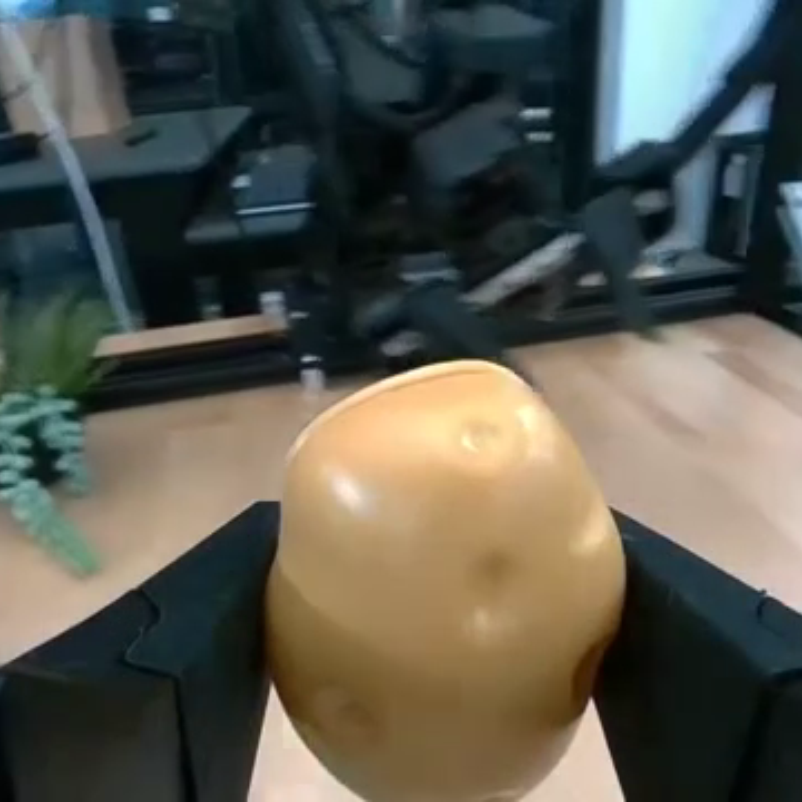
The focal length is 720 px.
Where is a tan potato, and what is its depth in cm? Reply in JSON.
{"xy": [448, 575], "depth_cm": 7.5}
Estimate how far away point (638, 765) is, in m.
0.080
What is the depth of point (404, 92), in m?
0.438
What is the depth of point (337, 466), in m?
0.080
